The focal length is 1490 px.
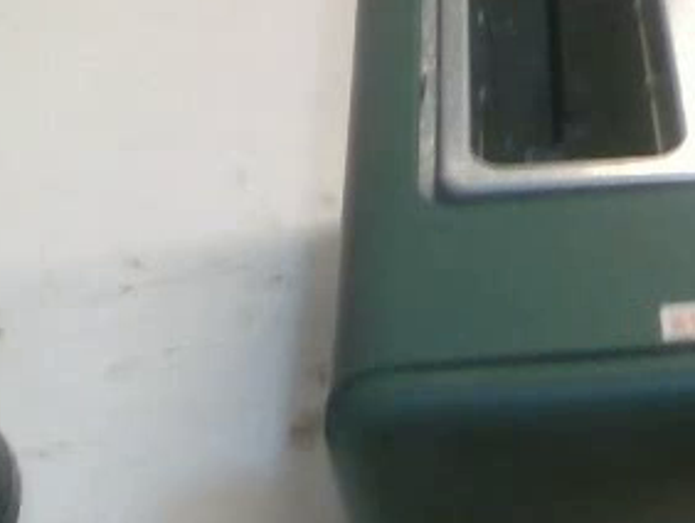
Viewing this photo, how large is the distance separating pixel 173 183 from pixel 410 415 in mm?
297

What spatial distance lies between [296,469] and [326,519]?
19 mm

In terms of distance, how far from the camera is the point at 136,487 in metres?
0.407

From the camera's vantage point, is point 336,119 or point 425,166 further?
point 336,119

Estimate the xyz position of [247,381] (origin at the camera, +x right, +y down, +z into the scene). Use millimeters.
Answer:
(-28, 34, 429)

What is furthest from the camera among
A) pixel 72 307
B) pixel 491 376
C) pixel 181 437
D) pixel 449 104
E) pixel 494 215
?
pixel 72 307

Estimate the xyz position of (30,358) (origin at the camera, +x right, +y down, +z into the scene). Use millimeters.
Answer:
(-91, 29, 447)

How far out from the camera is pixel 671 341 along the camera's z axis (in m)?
0.207

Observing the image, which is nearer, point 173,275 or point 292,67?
point 173,275

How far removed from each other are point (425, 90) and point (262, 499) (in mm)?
169

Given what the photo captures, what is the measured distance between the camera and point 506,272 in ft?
0.725

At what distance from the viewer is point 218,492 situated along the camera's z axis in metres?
0.401

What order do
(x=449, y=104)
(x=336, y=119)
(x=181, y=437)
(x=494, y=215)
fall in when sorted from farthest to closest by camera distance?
1. (x=336, y=119)
2. (x=181, y=437)
3. (x=449, y=104)
4. (x=494, y=215)

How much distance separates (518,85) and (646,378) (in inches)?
7.25

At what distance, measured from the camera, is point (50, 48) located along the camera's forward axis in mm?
560

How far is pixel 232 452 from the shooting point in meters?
0.410

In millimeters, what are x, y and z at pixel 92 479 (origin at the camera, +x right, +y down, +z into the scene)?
(-68, 59, 410)

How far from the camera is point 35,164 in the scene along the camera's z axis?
20.15 inches

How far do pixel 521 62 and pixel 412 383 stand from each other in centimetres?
18.3

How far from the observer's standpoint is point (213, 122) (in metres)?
0.518

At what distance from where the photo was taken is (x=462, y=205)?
0.764 feet

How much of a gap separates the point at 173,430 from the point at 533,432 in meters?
0.224

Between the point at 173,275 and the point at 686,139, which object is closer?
the point at 686,139
